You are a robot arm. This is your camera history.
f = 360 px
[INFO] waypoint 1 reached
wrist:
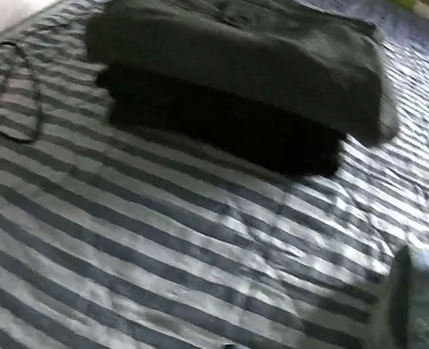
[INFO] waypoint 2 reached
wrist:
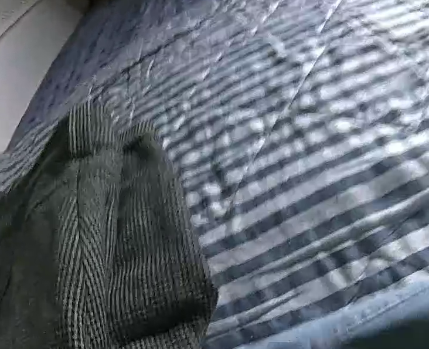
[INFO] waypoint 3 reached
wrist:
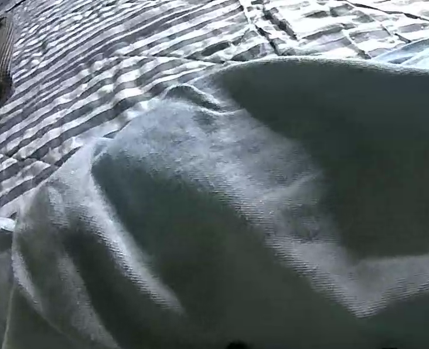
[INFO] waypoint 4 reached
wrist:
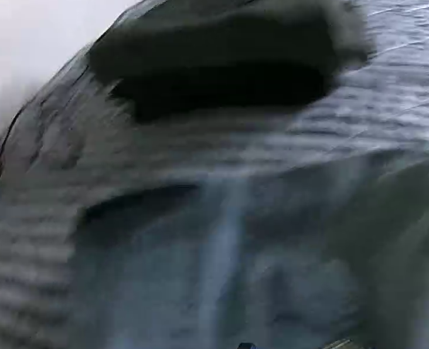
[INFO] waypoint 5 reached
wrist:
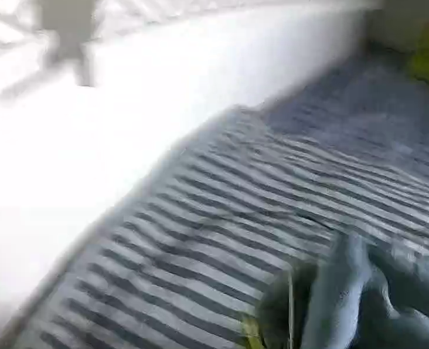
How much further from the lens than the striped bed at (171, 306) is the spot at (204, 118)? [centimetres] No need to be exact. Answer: 18
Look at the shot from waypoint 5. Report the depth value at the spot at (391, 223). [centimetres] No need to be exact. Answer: 42
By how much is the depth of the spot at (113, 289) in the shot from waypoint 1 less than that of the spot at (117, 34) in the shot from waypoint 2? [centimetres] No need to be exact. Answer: 59
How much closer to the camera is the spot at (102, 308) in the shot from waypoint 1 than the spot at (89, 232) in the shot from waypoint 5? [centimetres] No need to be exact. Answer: 18
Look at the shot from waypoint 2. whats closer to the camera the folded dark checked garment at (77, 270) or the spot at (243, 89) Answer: folded dark checked garment at (77, 270)
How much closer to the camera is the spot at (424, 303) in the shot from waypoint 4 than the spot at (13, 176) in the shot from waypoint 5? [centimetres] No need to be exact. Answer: 12
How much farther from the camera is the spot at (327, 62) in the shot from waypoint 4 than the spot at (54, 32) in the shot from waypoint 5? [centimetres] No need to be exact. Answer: 11
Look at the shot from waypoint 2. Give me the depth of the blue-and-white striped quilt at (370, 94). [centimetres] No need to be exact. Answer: 29
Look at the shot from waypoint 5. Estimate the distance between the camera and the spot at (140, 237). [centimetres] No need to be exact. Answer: 40
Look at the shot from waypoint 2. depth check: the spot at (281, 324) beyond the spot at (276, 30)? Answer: No.
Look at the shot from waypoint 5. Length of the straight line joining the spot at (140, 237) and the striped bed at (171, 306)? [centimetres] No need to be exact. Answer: 10
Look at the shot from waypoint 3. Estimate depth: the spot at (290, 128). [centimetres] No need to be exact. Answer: 13
